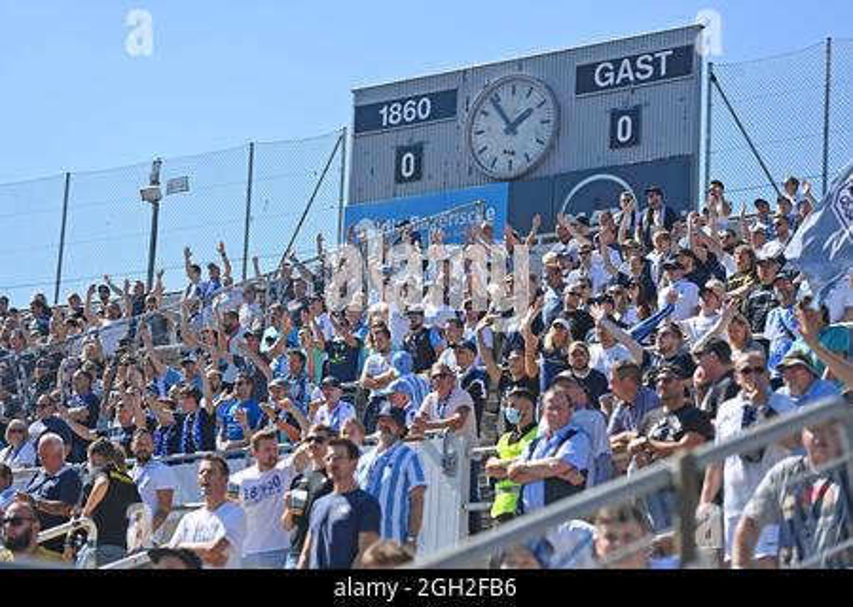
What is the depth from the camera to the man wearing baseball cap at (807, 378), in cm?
871.1
